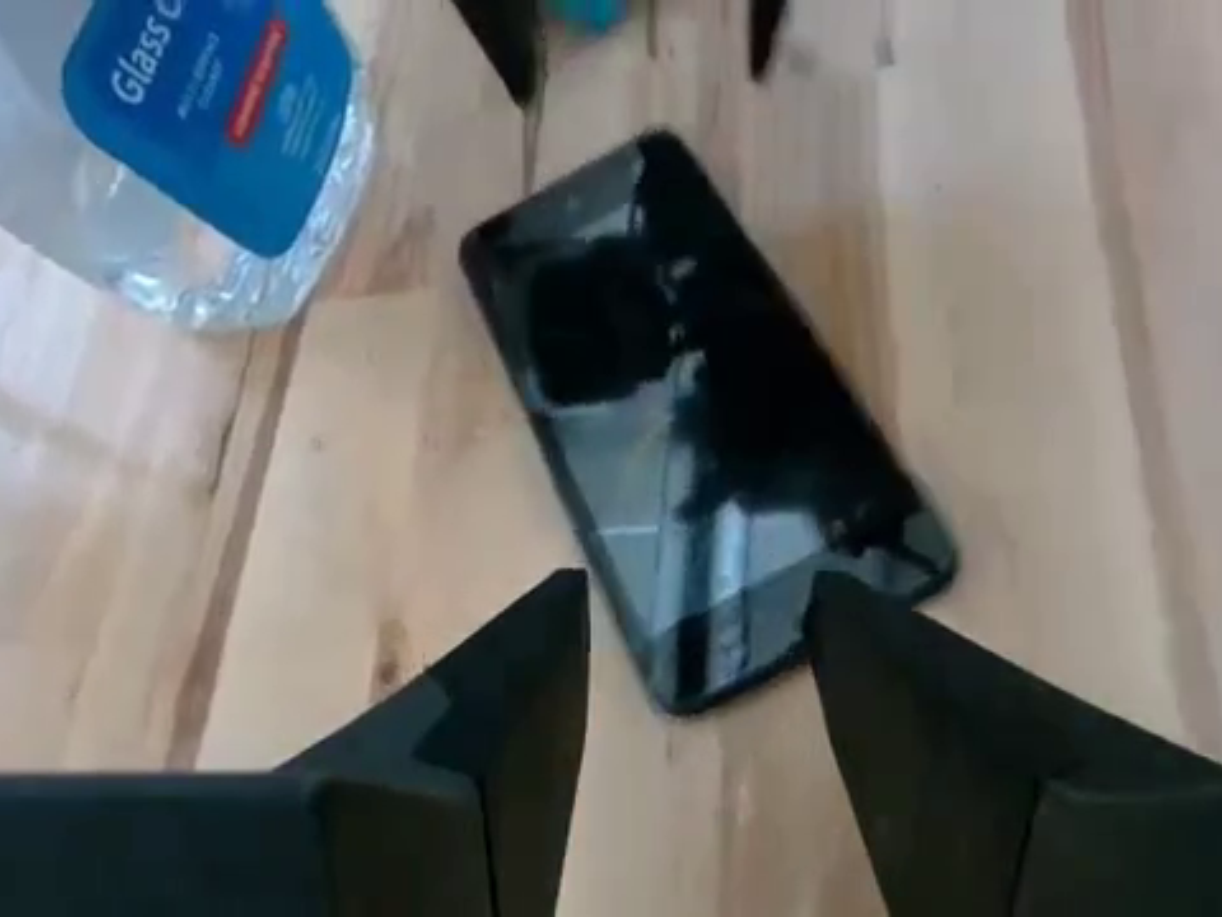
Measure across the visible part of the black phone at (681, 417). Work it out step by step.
Physical size ~ 7.5 cm
Edge pixels: (553, 482), (824, 347)
Size in pixels = sqrt((824 - 553)**2 + (482 - 347)**2) = 303 px
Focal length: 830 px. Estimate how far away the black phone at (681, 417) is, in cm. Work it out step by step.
Depth = focal length * physical size / size in pixels = 830 * 7.5 / 303 = 20.5 cm
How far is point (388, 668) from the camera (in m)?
0.209
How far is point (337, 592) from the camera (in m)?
0.221
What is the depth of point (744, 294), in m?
0.214
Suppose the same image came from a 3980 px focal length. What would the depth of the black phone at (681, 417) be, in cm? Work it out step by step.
Depth = focal length * physical size / size in pixels = 3980 * 7.5 / 303 = 98.5 cm
